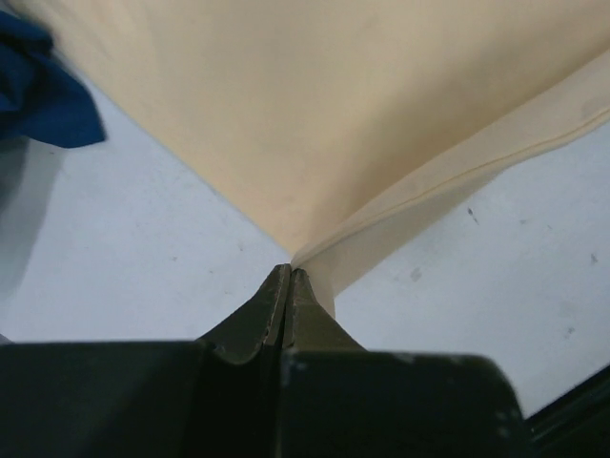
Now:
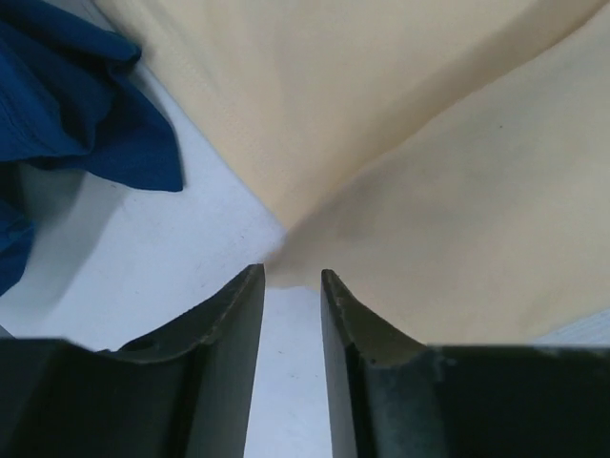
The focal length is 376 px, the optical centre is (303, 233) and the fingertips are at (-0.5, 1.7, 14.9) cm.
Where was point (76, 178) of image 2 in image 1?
[20, 154]
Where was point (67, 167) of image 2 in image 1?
[8, 135]
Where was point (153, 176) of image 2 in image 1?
[79, 133]
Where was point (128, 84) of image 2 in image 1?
[45, 60]
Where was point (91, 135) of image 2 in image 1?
[19, 94]
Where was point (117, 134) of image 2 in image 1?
[43, 99]
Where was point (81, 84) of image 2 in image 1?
[2, 54]
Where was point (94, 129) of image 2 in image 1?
[21, 91]
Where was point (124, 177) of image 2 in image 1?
[56, 139]
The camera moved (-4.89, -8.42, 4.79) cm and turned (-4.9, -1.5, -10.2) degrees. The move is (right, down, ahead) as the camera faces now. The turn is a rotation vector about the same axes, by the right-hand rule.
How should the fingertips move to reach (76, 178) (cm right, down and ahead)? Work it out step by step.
Same point in image 1: (20, 154)
Lens distortion: small
Corrected for the turn = (20, 154) rotated by (4.9, 1.5, 10.2) degrees = (49, 73)
Shift in y = 73 − 178 = -105 px
Pixels from centre = 73 − 233 = -160 px
Depth = (focal length × move down − pixels from centre × move ahead) / shift = (376 × (-8.42) − (-160) × 4.79) / (-105) = (-3165.92 − (-766.4)) / (-105) = -2399.52 / (-105) = 22.9 cm
Right of the camera ≈ -14.0 cm
Down from the camera ≈ -3.4 cm
From the fingertips = (right, down, depth) − fingertips = (-14.0, -3.4, 22.9) − (-0.5, 1.7, 14.9) = (-13.5, -5.1, 8.0) cm
Would the fingertips close on that exact spot? no
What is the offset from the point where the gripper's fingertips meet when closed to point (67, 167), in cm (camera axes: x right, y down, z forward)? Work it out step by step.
Same point in image 1: (8, 135)
Lens distortion: small
Corrected for the turn = (8, 135) rotated by (4.9, 1.5, 10.2) degrees = (39, 51)
Shift in y = 51 − 167 = -116 px
Pixels from centre = 51 − 233 = -182 px
Depth = (focal length × move down − pixels from centre × move ahead) / shift = (376 × (-8.42) − (-182) × 4.79) / (-116) = (-3165.92 − (-871.78)) / (-116) = -2294.14 / (-116) = 19.8 cm
Right of the camera ≈ -12.6 cm
Down from the camera ≈ -3.5 cm
From the fingertips = (right, down, depth) − fingertips = (-12.6, -3.5, 19.8) − (-0.5, 1.7, 14.9) = (-12.1, -5.2, 4.9) cm
Would the fingertips close on that exact spot? no
